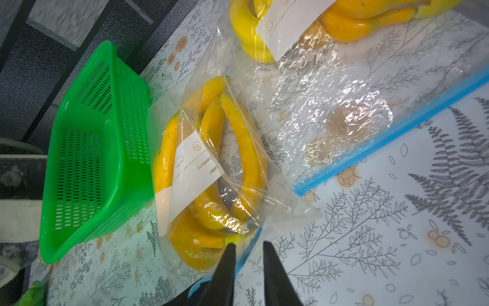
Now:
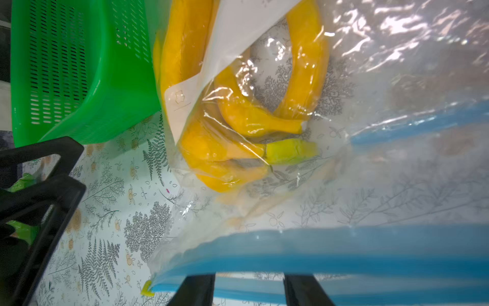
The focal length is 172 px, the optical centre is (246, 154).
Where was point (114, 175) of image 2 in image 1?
[121, 260]
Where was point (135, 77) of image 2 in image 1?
[140, 177]
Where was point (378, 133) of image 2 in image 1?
[304, 182]
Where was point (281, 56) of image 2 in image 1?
hidden
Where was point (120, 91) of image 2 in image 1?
[130, 190]
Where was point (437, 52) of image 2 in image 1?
[320, 128]
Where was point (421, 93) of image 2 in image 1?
[320, 152]
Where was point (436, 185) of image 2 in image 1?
[346, 209]
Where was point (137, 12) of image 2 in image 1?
[140, 134]
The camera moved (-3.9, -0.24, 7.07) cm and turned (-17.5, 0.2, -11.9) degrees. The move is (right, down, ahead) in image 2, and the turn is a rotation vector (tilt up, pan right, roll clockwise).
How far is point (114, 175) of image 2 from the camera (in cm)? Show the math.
Match in image 1: (121, 260)
Lens distortion: small, but non-square pixels can throw off triangulation
Estimated depth ≈ 30.8 cm
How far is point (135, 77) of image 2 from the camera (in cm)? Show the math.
Match in image 1: (140, 177)
Lens distortion: small, but non-square pixels can throw off triangulation
Estimated depth ≈ 19.4 cm
